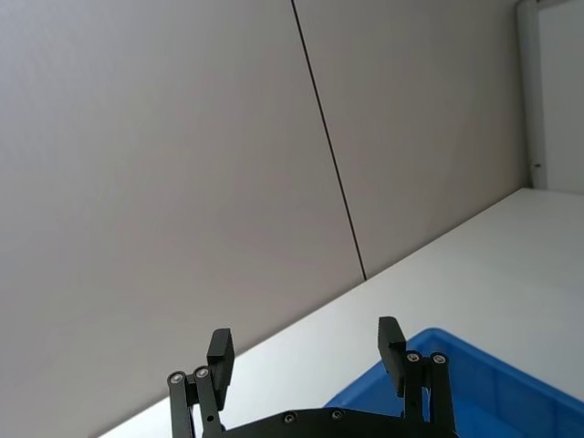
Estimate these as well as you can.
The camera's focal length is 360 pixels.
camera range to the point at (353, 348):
46.3 centimeters
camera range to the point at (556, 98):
64.6 centimeters
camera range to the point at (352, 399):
30.7 centimeters
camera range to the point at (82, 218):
40.3 centimeters
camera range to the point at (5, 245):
37.3 centimeters
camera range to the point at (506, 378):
29.3 centimeters
